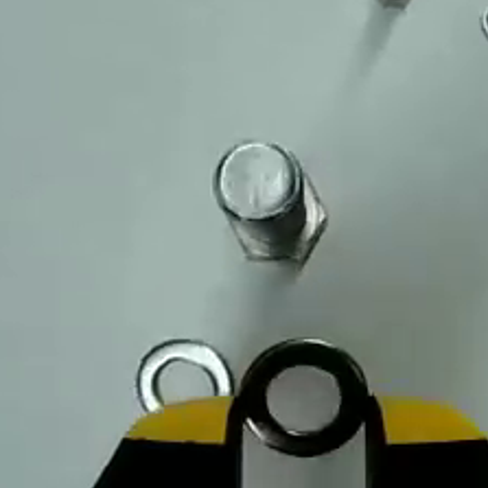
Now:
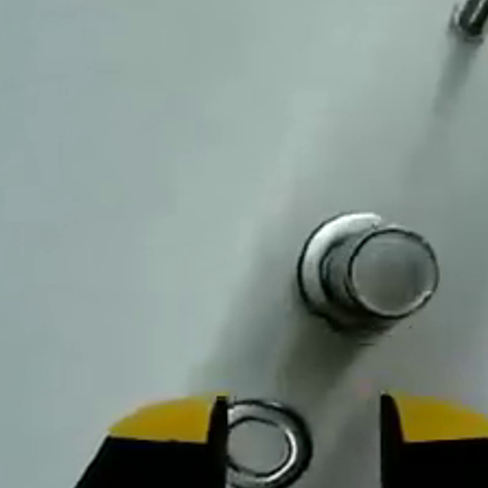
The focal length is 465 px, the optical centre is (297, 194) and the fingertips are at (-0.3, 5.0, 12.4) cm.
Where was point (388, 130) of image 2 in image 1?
[310, 86]
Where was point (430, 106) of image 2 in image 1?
[351, 66]
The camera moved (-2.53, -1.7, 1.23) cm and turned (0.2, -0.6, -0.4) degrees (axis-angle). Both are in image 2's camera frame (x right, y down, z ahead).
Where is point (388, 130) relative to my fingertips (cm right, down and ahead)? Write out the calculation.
Match in image 1: (310, 86)
Lens distortion: small
Corrected for the turn = (310, 86) rotated by (-0.2, 0.6, 0.4) degrees = (316, 88)
Parallax in x = 316 - 388 = -72 px
Pixels from centre = 316 - 297 = 19 px
Depth = (focal length × move right - pixels from centre × move ahead) / parallax = (465 × (-2.53) - 19 × 1.23) / (-72) = (-1176.45 - 23.37) / (-72) = -1199.82 / (-72) = 16.7 cm
Right of the camera = (x - centre x) × depth / focal length = (388 - 297) × 16.7 / 465 = 3.3 cm
Down from the camera = (y - centre y) × depth / focal length = (130 - 194) × 16.7 / 465 = -2.3 cm
Offset = (right, down, depth) - fingertips = (3.3, -2.3, 16.7) - (-0.3, 5.0, 12.4) = (3.6, -7.3, 4.3) cm
If I closed now, would that point be between the fingertips? no
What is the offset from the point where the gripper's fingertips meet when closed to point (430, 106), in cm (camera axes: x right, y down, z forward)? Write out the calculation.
Match in image 1: (351, 66)
Lens distortion: small
Corrected for the turn = (351, 66) rotated by (-0.2, 0.6, 0.4) degrees = (357, 68)
Parallax in x = 357 - 430 = -73 px
Pixels from centre = 357 - 297 = 60 px
Depth = (focal length × move right - pixels from centre × move ahead) / parallax = (465 × (-2.53) - 60 × 1.23) / (-73) = (-1176.45 - 73.8) / (-73) = -1250.25 / (-73) = 17.1 cm
Right of the camera ≈ 5.1 cm
Down from the camera ≈ -3.4 cm
Offset = (right, down, depth) - fingertips = (5.1, -3.4, 17.1) - (-0.3, 5.0, 12.4) = (5.4, -8.4, 4.7) cm
If I closed now, would that point be between the fingertips? no
